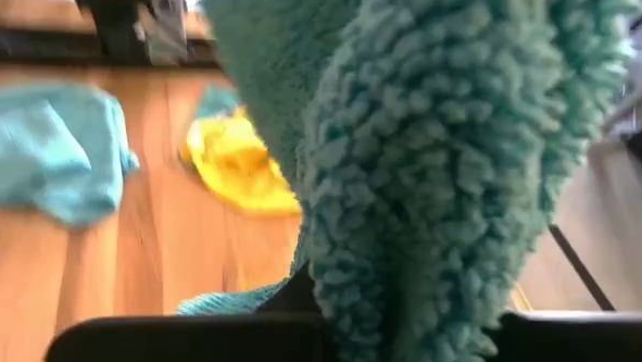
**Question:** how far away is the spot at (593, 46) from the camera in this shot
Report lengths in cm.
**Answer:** 6.0cm

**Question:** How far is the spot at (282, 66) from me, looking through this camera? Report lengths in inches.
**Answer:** 4.3in

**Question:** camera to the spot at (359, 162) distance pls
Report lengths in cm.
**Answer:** 6.3cm

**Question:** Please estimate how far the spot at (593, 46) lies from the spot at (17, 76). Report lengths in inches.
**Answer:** 24.0in

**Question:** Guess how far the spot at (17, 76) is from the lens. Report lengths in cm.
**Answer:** 46.8cm

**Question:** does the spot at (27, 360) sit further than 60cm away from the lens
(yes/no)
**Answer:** no

